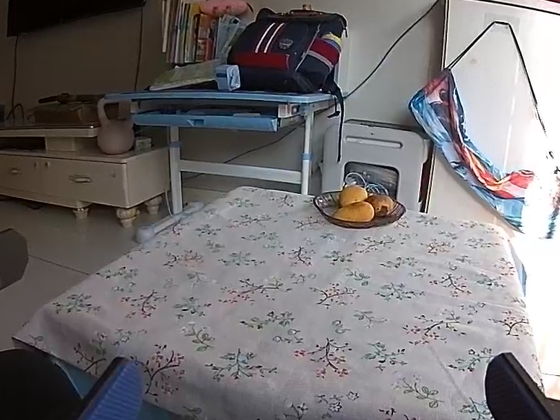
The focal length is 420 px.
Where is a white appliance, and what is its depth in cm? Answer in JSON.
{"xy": [384, 155], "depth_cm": 140.2}
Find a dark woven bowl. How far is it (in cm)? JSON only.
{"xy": [327, 202], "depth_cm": 71.3}
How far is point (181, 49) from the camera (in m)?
1.504
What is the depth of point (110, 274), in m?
0.449
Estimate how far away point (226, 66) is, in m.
1.193
